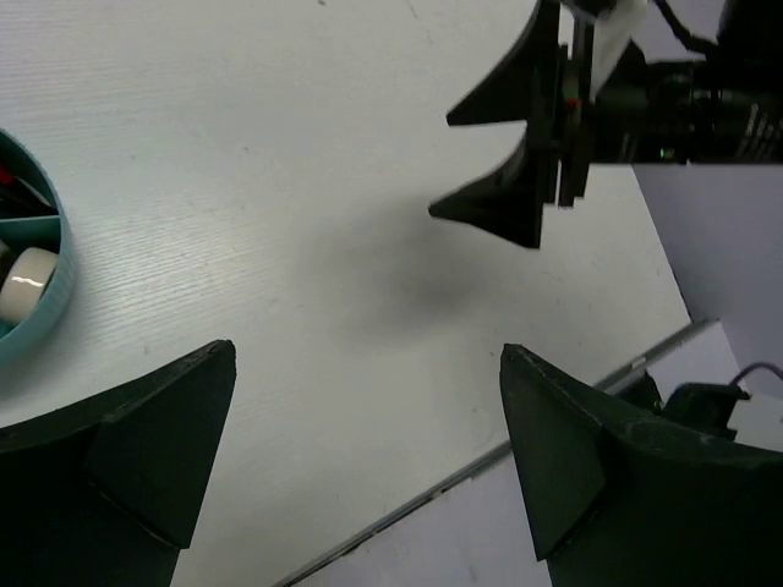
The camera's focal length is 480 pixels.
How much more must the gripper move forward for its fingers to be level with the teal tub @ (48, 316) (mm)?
95
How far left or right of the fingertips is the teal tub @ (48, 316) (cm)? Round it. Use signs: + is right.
-20
